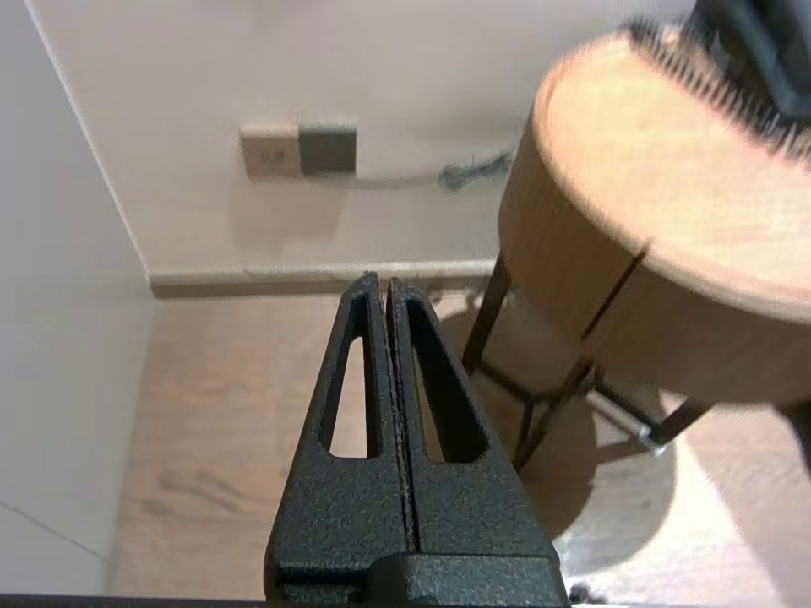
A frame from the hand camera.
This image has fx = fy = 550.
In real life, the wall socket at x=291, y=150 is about 0.172m long.
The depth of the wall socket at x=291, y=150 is 0.834m.
